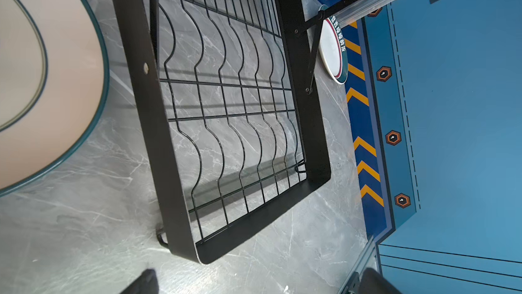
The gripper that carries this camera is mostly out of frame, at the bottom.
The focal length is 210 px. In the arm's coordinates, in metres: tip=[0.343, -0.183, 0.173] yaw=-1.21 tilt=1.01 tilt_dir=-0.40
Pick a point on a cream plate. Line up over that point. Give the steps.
Cream plate: at (40, 73)
Where the gripper would land: (139, 241)
Error right in the image: about -0.083 m
Error up in the image: about 0.126 m
Image right, in the arm's axes = (cos(yaw), sin(yaw)) = (cos(-1.21), sin(-1.21)) = (0.353, -0.936)
Image up, in the arm's axes = (-sin(yaw), cos(yaw)) = (0.936, 0.353)
Move = error right * image right + error up * image up = -0.083 * (0.353, -0.936) + 0.126 * (0.936, 0.353) = (0.089, 0.122) m
New position = tip + move = (0.343, -0.183) + (0.089, 0.122) = (0.432, -0.061) m
Length of the move = sqrt(0.089^2 + 0.122^2) = 0.151 m
Already lined up (within 0.02 m)? 0.151 >= 0.02, so no
